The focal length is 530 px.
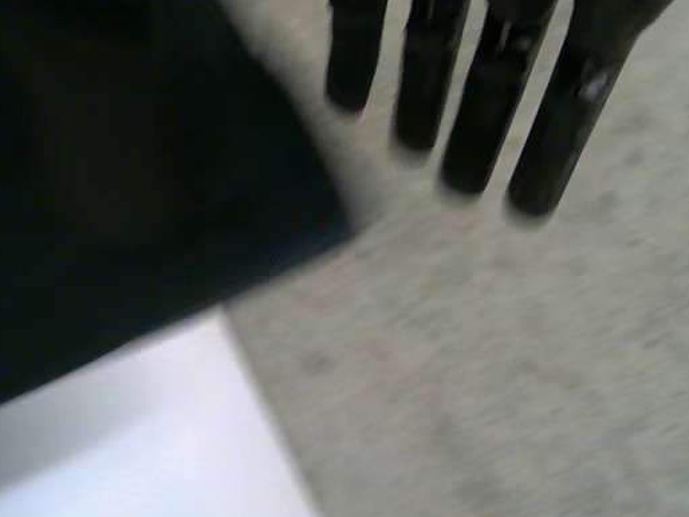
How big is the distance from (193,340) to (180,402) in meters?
0.079

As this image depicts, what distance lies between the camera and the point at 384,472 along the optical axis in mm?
534

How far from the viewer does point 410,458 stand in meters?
0.529

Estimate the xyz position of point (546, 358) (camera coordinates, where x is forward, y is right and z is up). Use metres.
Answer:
(0.507, 0.194, -0.096)

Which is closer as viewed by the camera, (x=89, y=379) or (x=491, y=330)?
(x=89, y=379)

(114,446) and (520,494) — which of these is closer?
(114,446)

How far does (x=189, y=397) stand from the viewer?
17.22 inches

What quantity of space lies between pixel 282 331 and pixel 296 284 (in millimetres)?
52

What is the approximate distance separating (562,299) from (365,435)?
0.238 metres

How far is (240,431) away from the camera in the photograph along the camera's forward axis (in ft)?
1.595

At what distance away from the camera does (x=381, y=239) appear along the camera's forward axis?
0.542 m

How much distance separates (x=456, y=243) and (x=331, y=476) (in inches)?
10.62

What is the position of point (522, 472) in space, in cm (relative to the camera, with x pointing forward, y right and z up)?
(50.8, 17.1, -20.6)

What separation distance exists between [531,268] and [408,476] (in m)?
0.240

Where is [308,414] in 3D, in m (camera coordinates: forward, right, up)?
(0.550, -0.037, -0.162)

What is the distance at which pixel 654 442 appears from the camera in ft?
1.593

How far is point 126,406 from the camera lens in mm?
361

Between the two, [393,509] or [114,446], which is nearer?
[114,446]

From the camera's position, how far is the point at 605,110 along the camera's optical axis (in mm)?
504

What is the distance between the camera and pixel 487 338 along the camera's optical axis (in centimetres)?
51.8

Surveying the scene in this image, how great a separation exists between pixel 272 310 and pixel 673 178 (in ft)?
1.357
